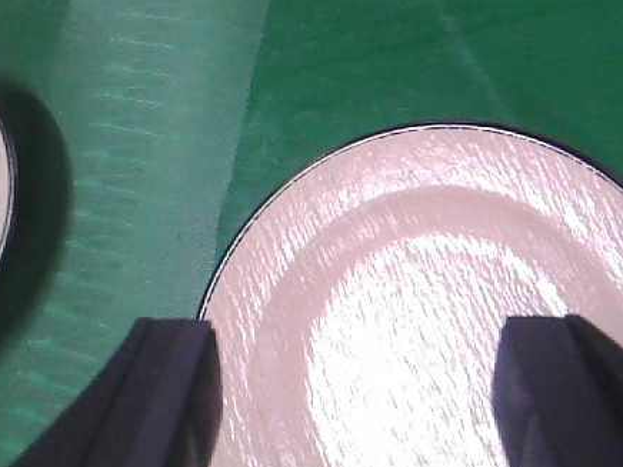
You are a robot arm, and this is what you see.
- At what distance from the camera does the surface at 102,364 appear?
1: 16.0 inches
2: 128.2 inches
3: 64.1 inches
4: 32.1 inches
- 1
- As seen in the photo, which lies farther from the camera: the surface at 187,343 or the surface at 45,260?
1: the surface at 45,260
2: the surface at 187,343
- 1
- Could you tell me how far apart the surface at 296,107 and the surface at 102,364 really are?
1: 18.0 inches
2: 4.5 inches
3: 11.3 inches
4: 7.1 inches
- 4
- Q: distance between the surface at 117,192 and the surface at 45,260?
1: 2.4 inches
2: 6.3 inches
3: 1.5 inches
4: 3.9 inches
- 1
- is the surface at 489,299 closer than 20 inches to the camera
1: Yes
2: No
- 1
